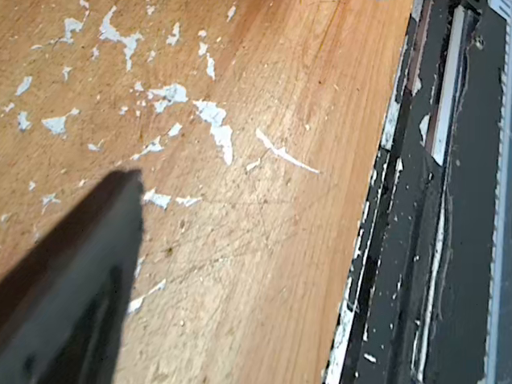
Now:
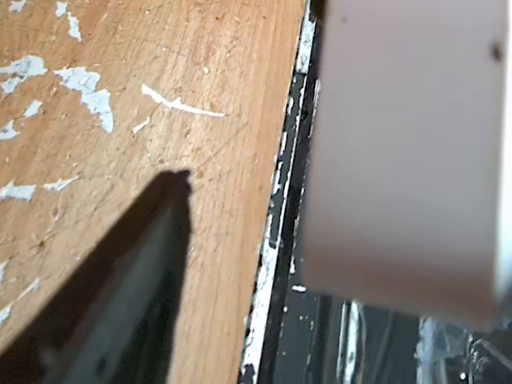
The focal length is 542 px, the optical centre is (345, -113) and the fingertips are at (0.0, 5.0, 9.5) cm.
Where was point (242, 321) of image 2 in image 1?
[319, 374]
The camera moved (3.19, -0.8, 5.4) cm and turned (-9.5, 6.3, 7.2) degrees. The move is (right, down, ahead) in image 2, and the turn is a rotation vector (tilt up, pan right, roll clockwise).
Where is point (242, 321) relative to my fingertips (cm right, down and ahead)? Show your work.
In image 1: (319, 374)
Lens distortion: small
Without the rotation = (319, 374) rotated by (9.5, -6.3, -7.2) degrees = (315, 236)
Shift in y = 236 − 321 = -85 px
Pixels from centre = 236 − (-113) = 349 px
Depth = (focal length × move down − pixels from centre × move ahead) ÷ shift = (542 × (-0.8) − 349 × 5.4) ÷ (-85) = (-433.6 − 1884.6) ÷ (-85) = -2318.2 ÷ (-85) = 27.3 cm
Right of the camera ≈ -5.2 cm
Down from the camera ≈ 20.6 cm
Offset = (right, down, depth) − fingertips = (-5.2, 20.6, 27.3) − (0.0, 5.0, 9.5) = (-5.2, 15.6, 17.8) cm
Between the fingers? no
